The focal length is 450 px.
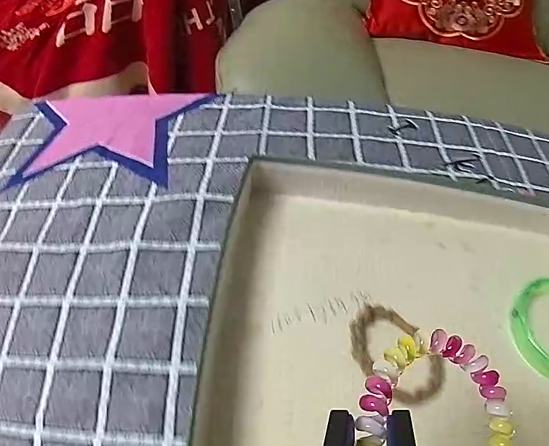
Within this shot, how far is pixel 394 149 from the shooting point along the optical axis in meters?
0.38

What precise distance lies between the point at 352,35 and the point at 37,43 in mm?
610

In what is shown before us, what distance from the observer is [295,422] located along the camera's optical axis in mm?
211

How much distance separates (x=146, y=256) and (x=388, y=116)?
0.26 meters

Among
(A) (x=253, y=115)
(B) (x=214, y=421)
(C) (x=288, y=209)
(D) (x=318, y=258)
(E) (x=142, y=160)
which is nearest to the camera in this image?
(B) (x=214, y=421)

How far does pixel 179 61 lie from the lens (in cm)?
75.6

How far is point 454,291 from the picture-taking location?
269 millimetres

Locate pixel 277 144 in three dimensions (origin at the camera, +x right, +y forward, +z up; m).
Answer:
(0.001, 0.369, 0.065)

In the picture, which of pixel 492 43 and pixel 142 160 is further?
pixel 492 43

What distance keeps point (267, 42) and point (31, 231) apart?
0.46 metres

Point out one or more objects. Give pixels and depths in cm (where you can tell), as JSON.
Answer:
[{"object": "grey checked cloth", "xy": [42, 335], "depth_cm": 24.6}, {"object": "cream tray", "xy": [287, 220], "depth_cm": 30.9}, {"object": "brown woven bracelet", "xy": [367, 324]}]

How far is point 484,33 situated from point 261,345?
2.817 ft

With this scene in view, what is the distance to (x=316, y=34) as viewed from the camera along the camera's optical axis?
0.68 m

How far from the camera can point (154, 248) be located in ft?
0.96

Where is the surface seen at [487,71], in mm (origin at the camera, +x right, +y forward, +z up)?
(387, 755, 309)

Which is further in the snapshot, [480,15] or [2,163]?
[480,15]

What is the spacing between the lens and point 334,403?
0.716 ft

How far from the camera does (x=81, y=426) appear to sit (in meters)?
0.21
